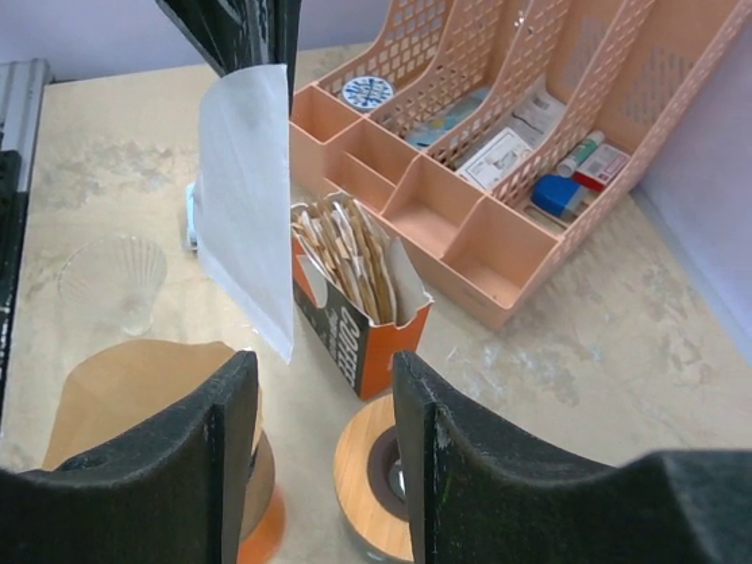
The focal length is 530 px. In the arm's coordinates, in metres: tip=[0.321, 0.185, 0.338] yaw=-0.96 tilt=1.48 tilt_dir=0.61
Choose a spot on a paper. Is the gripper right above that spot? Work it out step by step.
Paper: pixel (243, 182)
Spot straight below the gripper: (325, 548)
Offset right in the image ≈ -0.032 m
Offset up in the image ≈ 0.087 m
Image right, in the arm's axes = (cos(yaw), sin(yaw)) = (cos(-0.96), sin(-0.96)) = (0.574, -0.819)
Image up, in the arm's axes = (-sin(yaw), cos(yaw)) = (0.819, 0.574)
Move = offset right × image right + offset up × image up = -0.032 × (0.574, -0.819) + 0.087 × (0.819, 0.574) = (0.053, 0.076) m
Goal = tip + move = (0.321, 0.185) + (0.053, 0.076) = (0.374, 0.261) m
Length of the move = √(0.053² + 0.076²) = 0.093 m
Lined up (within 0.02 m)? 0.093 ≥ 0.02, so no
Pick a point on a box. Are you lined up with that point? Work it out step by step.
Box: pixel (363, 347)
Spot straight below the gripper: (325, 548)
Offset right in the image ≈ 0.030 m
Offset up in the image ≈ 0.129 m
Image right, in the arm's axes = (cos(yaw), sin(yaw)) = (cos(-0.96), sin(-0.96)) = (0.574, -0.819)
Image up, in the arm's axes = (-sin(yaw), cos(yaw)) = (0.819, 0.574)
Move = offset right × image right + offset up × image up = 0.030 × (0.574, -0.819) + 0.129 × (0.819, 0.574) = (0.123, 0.049) m
Goal = tip + move = (0.321, 0.185) + (0.123, 0.049) = (0.444, 0.234) m
Length of the move = √(0.123² + 0.049²) = 0.132 m
Lined up (within 0.02 m)? 0.132 ≥ 0.02, so no
